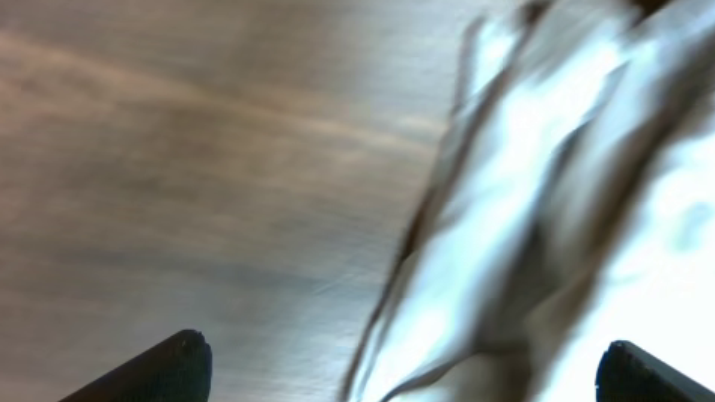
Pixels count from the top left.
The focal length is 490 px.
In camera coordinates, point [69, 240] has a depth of 198 mm.
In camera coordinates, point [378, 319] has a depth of 214 mm.
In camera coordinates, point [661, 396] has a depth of 70 mm.
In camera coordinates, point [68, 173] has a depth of 191 mm.
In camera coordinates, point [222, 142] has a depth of 190 mm.
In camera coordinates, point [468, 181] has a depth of 198 mm.
